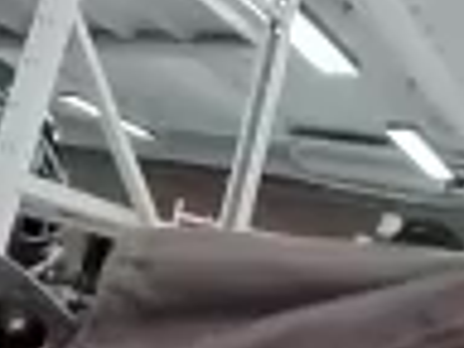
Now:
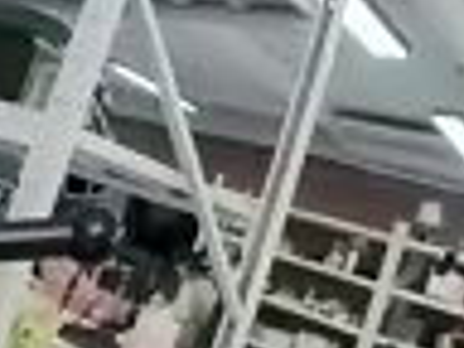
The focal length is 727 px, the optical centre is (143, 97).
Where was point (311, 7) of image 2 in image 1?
[256, 33]
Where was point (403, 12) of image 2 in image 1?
[350, 30]
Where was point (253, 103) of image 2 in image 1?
[206, 128]
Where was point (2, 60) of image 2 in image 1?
out of view
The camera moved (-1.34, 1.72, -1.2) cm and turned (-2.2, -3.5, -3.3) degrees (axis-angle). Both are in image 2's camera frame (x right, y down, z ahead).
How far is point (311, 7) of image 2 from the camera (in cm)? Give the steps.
Match in image 1: (256, 33)
Lens distortion: small
With the camera's turn undone = (256, 33) rotated by (2.2, 3.5, 3.3) degrees = (307, 12)
Parallax in y = 12 - 7 = 5 px, too small to triangulate
Depth by eye: about 143.5 cm
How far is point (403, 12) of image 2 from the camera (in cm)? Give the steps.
Match in image 1: (350, 30)
Lens distortion: too large to triangulate
Depth by eye: about 359.6 cm
